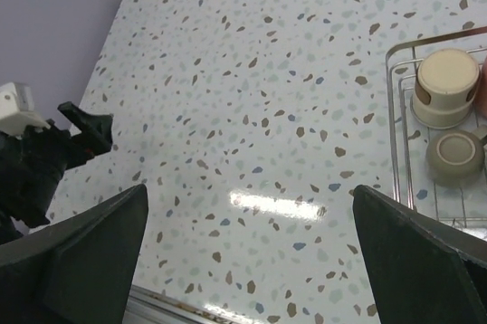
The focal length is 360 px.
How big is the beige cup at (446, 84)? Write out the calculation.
Physical size ≈ 10.2 cm
Opposite edges: (438, 128), (453, 49)
Apparent size = √((453 - 438)² + (128 - 49)²) = 80 px
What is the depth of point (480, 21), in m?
0.533
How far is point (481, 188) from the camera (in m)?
0.453
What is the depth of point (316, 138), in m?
0.581
